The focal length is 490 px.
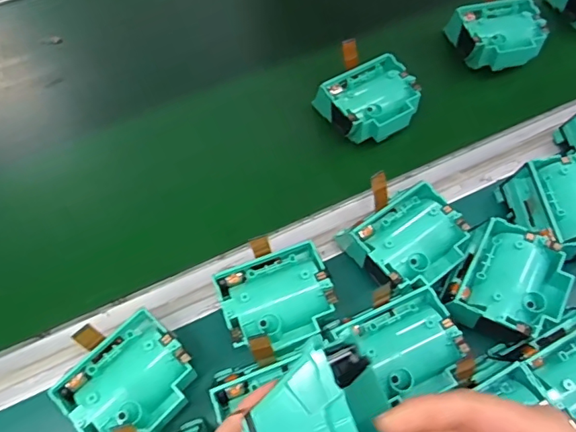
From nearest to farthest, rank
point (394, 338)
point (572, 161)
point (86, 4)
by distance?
1. point (394, 338)
2. point (572, 161)
3. point (86, 4)

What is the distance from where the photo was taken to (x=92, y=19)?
70.2 centimetres

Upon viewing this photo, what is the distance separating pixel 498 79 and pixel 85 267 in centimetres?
63.2

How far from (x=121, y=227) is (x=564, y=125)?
63.6cm

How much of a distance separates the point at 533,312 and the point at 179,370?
9.15 inches

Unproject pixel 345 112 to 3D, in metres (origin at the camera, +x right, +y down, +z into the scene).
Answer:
(0.049, -0.086, 0.408)

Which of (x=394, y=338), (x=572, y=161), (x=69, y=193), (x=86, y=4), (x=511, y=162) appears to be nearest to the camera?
(x=394, y=338)

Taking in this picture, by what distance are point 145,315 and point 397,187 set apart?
0.222 meters

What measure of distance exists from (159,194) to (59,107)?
0.190 m

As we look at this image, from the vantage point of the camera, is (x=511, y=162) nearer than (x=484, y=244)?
No

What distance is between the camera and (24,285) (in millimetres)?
718

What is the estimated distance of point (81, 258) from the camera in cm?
76.6

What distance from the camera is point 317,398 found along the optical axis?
180 millimetres

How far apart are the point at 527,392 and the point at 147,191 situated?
2.129 ft

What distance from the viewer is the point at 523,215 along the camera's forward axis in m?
0.372

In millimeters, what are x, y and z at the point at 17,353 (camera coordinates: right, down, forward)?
(-195, 100, 367)

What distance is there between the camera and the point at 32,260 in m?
0.728

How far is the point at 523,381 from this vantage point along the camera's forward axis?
298mm

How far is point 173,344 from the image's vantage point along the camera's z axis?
0.314 m

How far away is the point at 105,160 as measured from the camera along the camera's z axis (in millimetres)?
779

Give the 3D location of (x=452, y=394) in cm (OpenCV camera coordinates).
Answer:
(6.5, 7.1, 19.0)

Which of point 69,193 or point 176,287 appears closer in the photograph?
point 176,287
